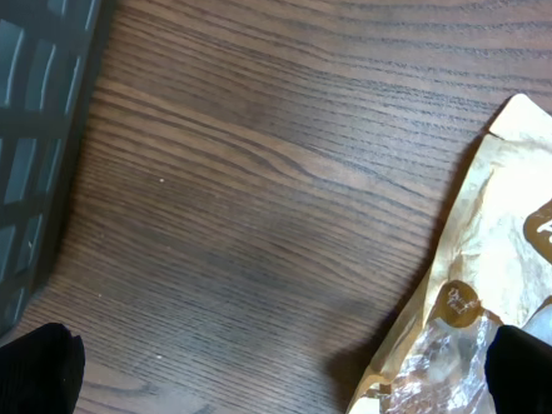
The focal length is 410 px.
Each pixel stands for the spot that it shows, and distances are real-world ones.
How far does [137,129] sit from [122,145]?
13mm

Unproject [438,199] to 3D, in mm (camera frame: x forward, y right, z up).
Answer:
(222, 88, 4)

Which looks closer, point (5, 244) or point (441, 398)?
point (5, 244)

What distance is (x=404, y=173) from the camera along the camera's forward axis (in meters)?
0.221

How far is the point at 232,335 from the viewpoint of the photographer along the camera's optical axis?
23.7cm

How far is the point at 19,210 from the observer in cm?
16.1

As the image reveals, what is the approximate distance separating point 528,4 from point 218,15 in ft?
0.527

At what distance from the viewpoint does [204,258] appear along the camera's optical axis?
0.761 ft

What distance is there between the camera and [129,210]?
0.230 metres

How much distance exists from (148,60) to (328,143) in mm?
108

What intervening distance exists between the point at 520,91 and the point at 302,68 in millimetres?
115

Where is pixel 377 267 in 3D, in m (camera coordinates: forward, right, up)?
(0.228, 0.057, -0.034)

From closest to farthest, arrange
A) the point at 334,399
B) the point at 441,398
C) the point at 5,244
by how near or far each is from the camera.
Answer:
1. the point at 5,244
2. the point at 441,398
3. the point at 334,399

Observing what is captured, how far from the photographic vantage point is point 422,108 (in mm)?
216

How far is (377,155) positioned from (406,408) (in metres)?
0.133

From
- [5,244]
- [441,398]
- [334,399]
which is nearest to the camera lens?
[5,244]

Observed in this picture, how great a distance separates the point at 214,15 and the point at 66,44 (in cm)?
8.4

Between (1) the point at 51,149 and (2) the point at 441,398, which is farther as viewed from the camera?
(2) the point at 441,398

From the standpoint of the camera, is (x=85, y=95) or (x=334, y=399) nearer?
(x=85, y=95)

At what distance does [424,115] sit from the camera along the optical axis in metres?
0.217

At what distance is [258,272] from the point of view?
232mm

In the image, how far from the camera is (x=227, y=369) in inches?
9.46

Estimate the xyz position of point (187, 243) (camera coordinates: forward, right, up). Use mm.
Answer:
(231, -51, -21)
